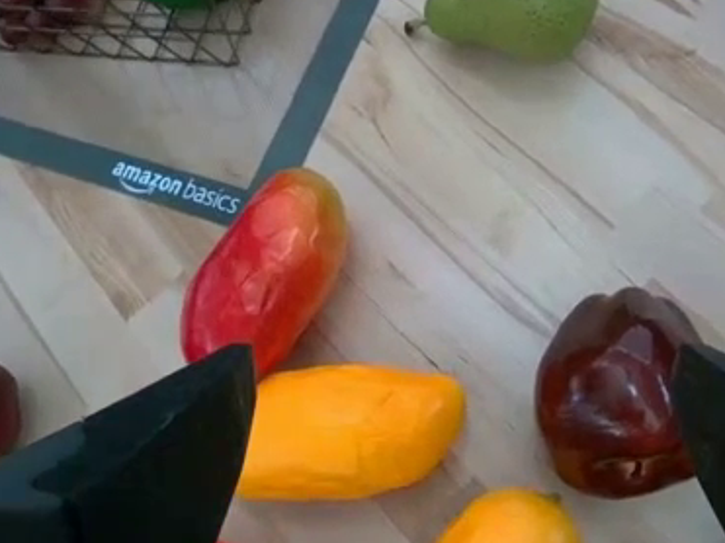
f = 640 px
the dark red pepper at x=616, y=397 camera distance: 23.3 centimeters
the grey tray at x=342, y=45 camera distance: 40.1 centimeters
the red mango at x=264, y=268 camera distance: 29.8 centimeters
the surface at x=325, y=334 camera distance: 34.0 centimeters
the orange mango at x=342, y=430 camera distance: 27.1 centimeters
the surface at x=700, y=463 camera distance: 9.5 centimeters
